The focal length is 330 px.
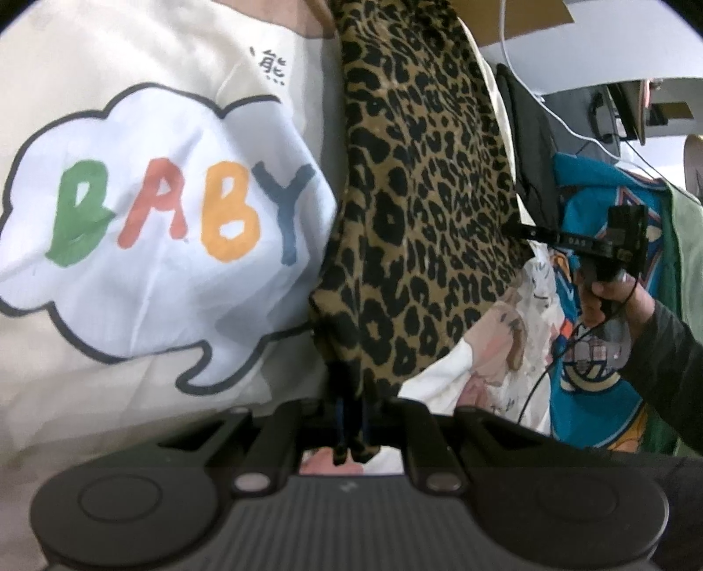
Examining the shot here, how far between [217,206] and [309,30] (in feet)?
0.454

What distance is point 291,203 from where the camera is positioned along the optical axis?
11.9 centimetres

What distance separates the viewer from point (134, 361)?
0.265ft

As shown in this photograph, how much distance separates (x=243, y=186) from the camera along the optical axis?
10.7 cm

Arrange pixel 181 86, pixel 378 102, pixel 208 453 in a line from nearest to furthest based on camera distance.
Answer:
1. pixel 208 453
2. pixel 181 86
3. pixel 378 102

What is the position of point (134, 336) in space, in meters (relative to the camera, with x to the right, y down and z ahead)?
(-0.064, 0.010, 0.081)

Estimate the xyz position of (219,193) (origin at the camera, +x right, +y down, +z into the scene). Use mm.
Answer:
(-45, -37, 101)

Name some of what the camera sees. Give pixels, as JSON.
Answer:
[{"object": "cream sheet", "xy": [109, 57]}, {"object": "leopard print garment", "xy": [422, 211]}, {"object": "teal shirt", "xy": [593, 374]}, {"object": "thin white cable", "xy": [560, 120]}]

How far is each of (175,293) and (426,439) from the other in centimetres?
8.4

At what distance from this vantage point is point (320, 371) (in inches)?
5.05

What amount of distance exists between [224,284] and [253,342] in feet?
0.074

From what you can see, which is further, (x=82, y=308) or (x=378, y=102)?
(x=378, y=102)

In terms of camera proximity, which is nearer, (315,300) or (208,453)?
(208,453)

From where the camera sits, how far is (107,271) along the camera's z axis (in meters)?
0.076

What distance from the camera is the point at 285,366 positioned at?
117mm

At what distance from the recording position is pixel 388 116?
0.154 m

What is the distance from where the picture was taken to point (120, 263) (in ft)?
0.258
